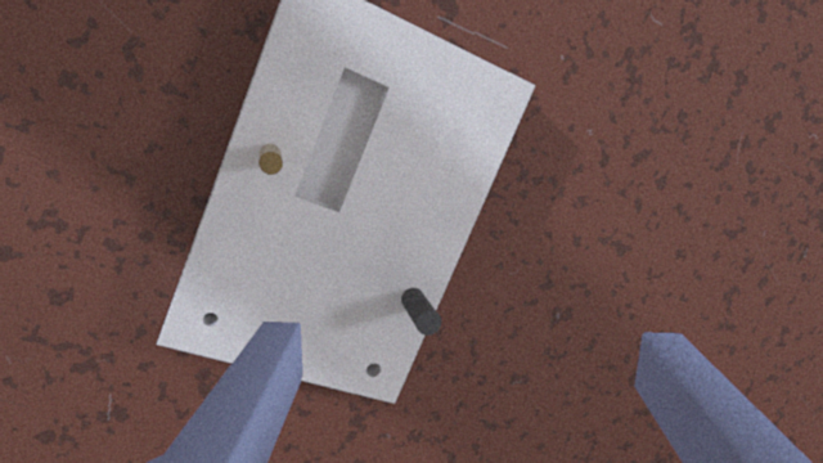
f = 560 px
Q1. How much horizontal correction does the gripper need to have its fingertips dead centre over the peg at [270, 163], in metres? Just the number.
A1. 0.05

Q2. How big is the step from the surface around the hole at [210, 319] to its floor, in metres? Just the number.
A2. 0.01

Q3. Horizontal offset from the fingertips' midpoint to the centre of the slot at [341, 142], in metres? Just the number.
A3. 0.04

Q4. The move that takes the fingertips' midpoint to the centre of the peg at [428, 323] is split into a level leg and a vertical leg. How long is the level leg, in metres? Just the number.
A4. 0.03

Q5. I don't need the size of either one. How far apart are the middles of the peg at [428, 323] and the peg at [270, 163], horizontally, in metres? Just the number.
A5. 0.08

